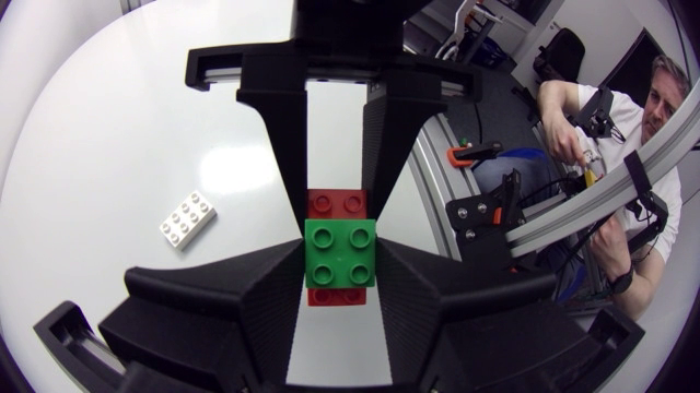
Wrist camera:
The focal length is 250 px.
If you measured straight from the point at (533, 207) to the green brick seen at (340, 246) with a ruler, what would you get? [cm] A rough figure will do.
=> That's roughly 40 cm.
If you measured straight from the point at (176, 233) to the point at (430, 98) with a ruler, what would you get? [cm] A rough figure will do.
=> That's roughly 26 cm.
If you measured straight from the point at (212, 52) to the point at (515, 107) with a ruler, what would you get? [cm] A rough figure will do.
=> That's roughly 271 cm.
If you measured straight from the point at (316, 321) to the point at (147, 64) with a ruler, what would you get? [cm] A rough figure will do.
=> That's roughly 52 cm.
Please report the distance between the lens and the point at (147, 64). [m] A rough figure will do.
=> The point at (147, 64) sits about 0.34 m away.
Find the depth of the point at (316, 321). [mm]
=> Maybe 228 mm.
